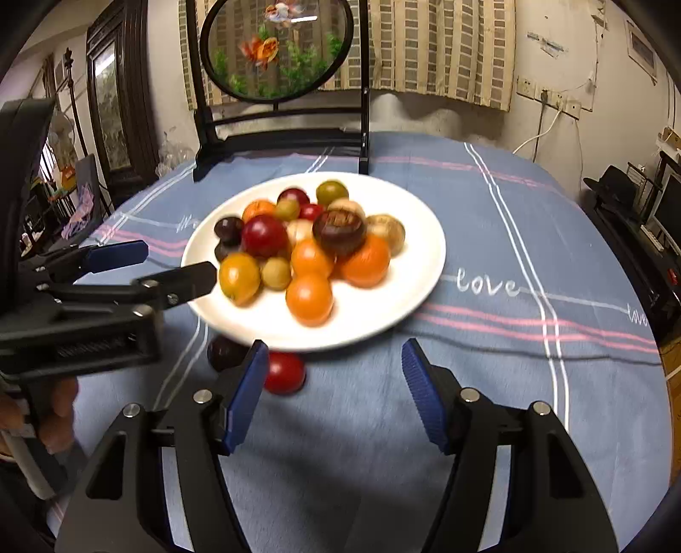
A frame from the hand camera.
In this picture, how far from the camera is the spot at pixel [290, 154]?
49.0 centimeters
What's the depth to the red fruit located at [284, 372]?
15.5 centimeters
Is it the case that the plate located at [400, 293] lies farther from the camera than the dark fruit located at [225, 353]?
yes
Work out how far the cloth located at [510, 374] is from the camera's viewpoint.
15.7 centimeters
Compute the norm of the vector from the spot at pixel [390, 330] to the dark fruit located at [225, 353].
12.4 centimeters
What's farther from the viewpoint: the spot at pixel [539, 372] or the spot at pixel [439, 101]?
the spot at pixel [439, 101]
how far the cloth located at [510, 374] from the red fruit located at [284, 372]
16.6 centimeters
